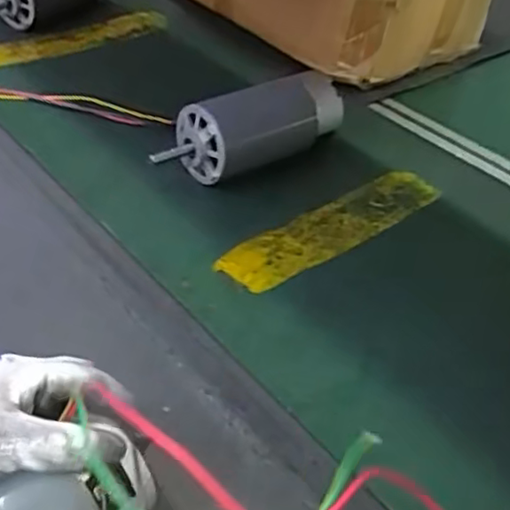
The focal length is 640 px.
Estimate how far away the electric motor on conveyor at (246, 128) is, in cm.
69.0
